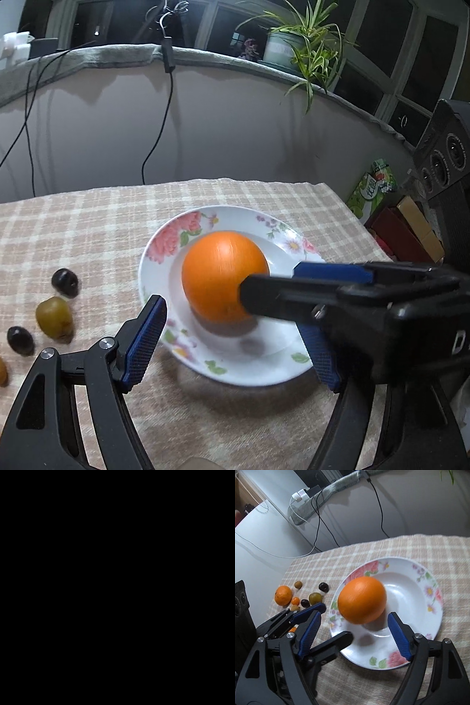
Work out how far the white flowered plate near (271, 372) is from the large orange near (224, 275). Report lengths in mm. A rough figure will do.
78 millimeters.
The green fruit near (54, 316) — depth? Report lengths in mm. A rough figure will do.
114 millimeters.
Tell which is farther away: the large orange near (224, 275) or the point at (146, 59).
The point at (146, 59).
